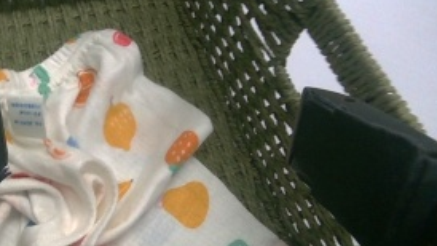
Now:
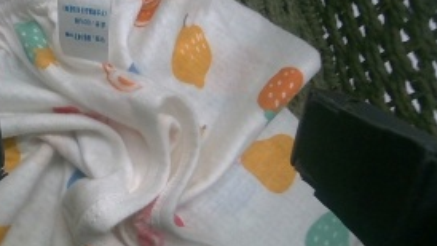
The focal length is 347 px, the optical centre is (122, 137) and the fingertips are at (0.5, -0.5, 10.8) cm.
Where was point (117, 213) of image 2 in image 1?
out of view
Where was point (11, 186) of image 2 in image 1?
out of view
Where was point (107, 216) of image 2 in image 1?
out of view
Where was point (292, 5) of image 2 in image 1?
[200, 80]
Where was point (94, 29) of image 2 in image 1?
[34, 117]
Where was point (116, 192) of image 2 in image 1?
[52, 233]
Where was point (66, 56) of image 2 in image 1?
[17, 136]
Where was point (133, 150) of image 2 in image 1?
[71, 203]
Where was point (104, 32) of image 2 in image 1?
[40, 119]
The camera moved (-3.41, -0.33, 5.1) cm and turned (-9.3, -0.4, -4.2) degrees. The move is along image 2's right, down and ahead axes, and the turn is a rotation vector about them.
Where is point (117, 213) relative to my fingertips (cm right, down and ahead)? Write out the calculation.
Match in image 1: out of view, so can't triangulate
Depth by eye ≈ 11.9 cm
Right of the camera = (x - centre x) · depth / focal length = (117 - 122) · 11.9 / 347 = -0.2 cm
Down from the camera = (y - centre y) · depth / focal length = (213 - 137) · 11.9 / 347 = 2.6 cm
From the fingertips = (right, down, depth) - fingertips = (-0.2, 2.6, 11.9) - (0.5, -0.5, 10.8) = (-0.7, 3.1, 1.1) cm
Between the fingers? no
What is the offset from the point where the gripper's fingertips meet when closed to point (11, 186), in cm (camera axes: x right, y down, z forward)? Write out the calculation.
Match in image 1: out of view, so can't triangulate
Depth by eye ≈ 14.2 cm
Right of the camera = (x - centre x) · depth / focal length = (11 - 122) · 14.2 / 347 = -4.5 cm
Down from the camera = (y - centre y) · depth / focal length = (186 - 137) · 14.2 / 347 = 2.0 cm
From the fingertips = (right, down, depth) - fingertips = (-4.5, 2.0, 14.2) - (0.5, -0.5, 10.8) = (-5.0, 2.5, 3.4) cm
Between the fingers? no
